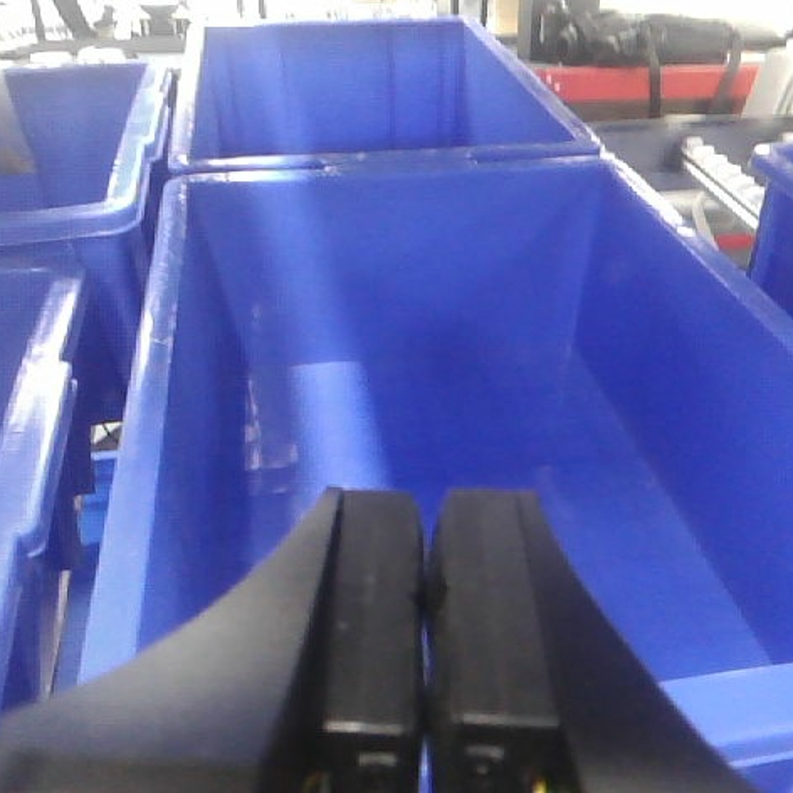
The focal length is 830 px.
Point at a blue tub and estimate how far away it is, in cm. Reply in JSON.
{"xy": [276, 94], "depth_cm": 106.7}
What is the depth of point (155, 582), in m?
0.317
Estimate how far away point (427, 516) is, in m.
0.558
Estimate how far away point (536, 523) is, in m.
0.110
